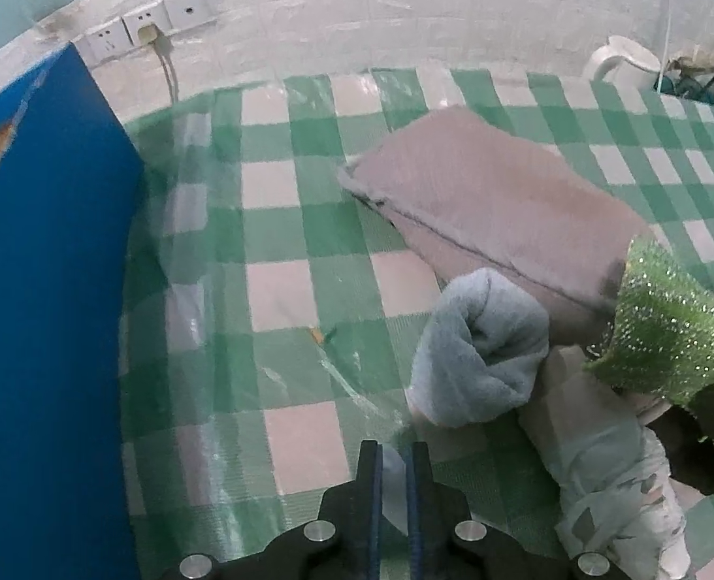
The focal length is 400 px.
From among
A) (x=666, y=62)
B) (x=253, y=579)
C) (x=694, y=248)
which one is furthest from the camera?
(x=666, y=62)

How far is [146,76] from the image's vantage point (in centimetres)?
66.3

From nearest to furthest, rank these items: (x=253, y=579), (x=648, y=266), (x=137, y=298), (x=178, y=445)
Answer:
(x=253, y=579), (x=648, y=266), (x=178, y=445), (x=137, y=298)

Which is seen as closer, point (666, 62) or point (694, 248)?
point (694, 248)

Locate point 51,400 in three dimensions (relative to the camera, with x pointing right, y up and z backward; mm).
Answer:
(-123, -38, -122)

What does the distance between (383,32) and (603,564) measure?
0.851 m

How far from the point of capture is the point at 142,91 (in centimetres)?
69.1

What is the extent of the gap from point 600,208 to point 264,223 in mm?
169

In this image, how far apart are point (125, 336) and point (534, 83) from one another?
1.039ft

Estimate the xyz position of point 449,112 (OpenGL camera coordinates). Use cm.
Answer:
(5.4, 11.1, -22.6)

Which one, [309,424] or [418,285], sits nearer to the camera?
[309,424]

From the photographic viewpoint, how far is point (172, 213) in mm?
208

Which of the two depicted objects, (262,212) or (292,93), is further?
(292,93)

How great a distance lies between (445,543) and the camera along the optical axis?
6.9 cm

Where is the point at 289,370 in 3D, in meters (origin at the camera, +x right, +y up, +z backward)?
(-0.029, -0.033, -0.166)

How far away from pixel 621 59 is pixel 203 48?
0.786 meters

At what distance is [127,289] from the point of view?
0.644 feet

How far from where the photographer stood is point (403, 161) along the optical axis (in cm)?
20.6

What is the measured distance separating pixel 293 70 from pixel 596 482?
0.850m

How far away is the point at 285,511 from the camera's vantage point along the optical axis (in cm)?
13.7

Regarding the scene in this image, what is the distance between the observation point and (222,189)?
20.9 cm

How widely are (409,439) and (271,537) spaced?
0.231 feet

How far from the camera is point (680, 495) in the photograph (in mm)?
132
